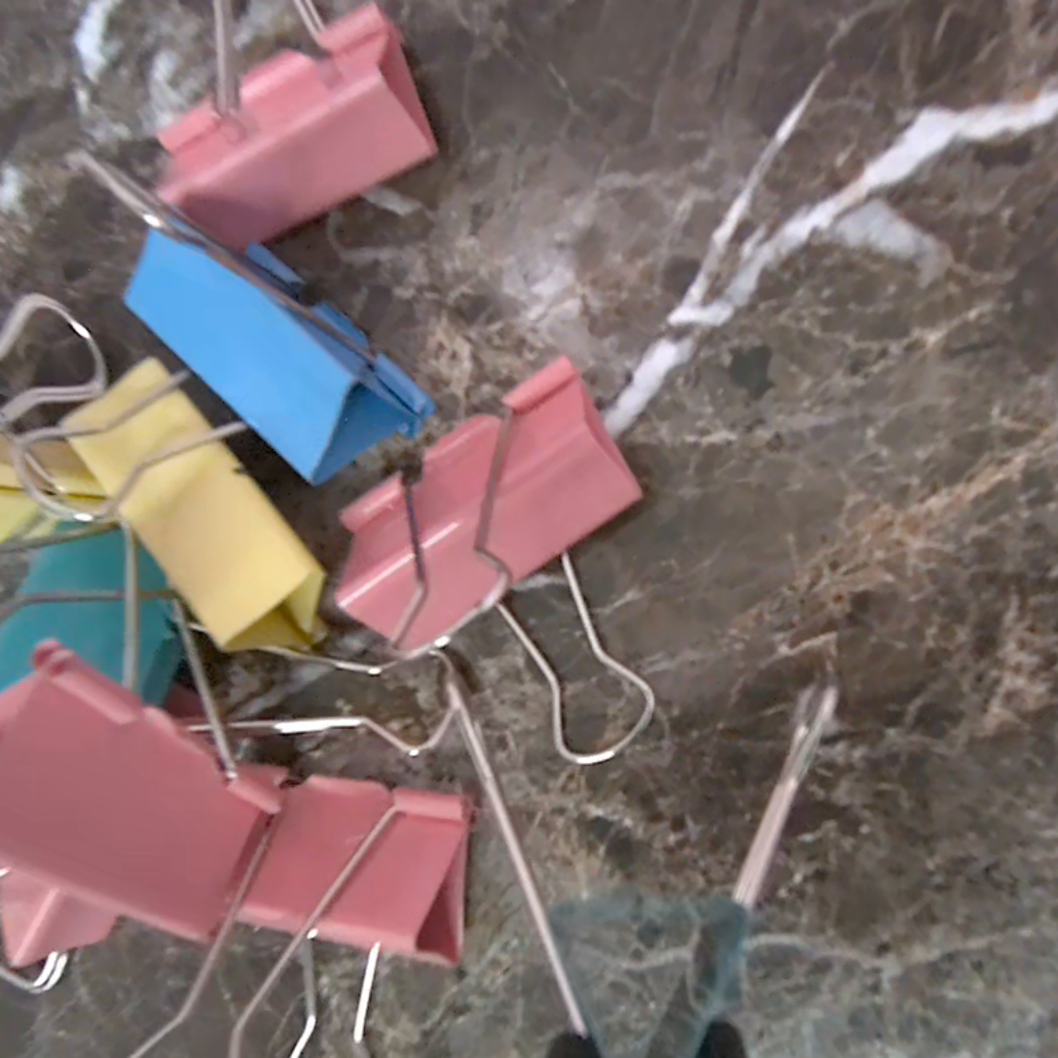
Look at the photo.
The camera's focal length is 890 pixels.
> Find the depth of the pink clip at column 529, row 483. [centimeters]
14.6cm
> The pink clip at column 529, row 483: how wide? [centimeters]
2.9cm
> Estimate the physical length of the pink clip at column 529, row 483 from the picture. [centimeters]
5.3cm
